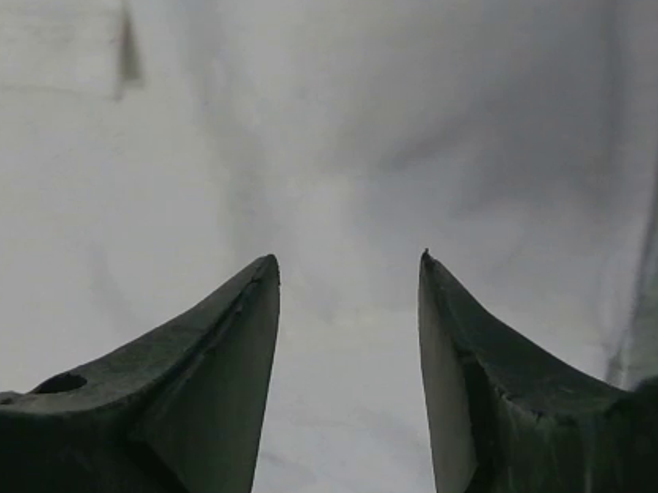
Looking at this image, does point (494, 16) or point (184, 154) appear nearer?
point (494, 16)

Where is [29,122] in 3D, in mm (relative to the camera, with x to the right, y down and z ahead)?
(-88, -37, 185)

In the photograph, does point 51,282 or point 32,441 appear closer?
point 32,441

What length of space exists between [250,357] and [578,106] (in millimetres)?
99

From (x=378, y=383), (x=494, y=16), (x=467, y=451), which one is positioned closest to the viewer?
(x=467, y=451)

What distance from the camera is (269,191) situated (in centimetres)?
18.1

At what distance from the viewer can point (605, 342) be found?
0.184m

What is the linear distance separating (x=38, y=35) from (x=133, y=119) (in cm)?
3.3

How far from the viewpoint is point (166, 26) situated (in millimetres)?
159

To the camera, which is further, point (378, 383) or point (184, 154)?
point (378, 383)

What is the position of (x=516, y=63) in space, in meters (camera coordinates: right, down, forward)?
(0.046, -0.045, 0.146)

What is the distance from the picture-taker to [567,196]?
16.2 cm

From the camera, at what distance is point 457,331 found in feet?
0.321

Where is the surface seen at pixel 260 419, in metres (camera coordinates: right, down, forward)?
(-0.014, 0.035, 0.132)

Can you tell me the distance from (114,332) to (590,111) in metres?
0.172

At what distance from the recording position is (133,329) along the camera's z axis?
22.3cm

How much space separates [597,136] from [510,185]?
0.084ft

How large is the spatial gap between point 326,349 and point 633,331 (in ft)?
0.314

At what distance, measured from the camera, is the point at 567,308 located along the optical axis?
181 millimetres

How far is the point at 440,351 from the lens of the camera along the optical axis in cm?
10.3

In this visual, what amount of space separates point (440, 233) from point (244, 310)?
8.0 cm

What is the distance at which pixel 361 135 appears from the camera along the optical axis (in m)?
0.165

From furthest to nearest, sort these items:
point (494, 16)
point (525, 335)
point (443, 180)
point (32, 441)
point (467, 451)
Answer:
point (525, 335) → point (443, 180) → point (494, 16) → point (467, 451) → point (32, 441)
